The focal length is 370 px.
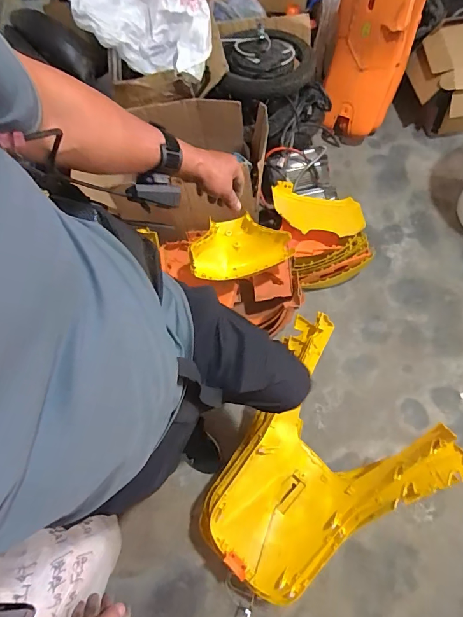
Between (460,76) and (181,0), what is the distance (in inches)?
44.57

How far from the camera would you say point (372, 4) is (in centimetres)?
137.0

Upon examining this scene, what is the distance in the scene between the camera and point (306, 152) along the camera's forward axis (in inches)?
54.69

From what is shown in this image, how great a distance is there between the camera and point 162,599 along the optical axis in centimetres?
114.3

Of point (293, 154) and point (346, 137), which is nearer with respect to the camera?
point (293, 154)

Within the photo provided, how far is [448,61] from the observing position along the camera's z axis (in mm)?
1446

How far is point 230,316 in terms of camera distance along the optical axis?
61.8cm

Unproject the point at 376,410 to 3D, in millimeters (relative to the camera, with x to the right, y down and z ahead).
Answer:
(518, 362, 1247)

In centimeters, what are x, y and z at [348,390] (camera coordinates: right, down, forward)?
(43.1, 30.0, 130.2)

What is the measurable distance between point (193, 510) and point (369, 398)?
683 millimetres

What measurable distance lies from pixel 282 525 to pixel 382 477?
0.31 m

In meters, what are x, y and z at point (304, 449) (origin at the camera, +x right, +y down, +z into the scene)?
(0.225, 0.427, 1.090)

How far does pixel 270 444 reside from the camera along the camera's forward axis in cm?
101.9

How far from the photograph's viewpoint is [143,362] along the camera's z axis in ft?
1.19

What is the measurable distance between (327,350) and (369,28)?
4.163 ft

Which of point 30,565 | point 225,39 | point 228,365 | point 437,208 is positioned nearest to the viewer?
point 228,365

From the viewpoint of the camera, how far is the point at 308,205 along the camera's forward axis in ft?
4.36

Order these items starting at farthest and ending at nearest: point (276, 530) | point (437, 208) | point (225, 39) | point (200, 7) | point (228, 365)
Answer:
point (437, 208)
point (225, 39)
point (200, 7)
point (276, 530)
point (228, 365)

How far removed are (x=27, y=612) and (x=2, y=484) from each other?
326 mm

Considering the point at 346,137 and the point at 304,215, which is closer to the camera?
the point at 304,215

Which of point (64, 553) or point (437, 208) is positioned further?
point (437, 208)

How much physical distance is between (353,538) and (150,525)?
642mm

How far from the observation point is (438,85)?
57.46 inches
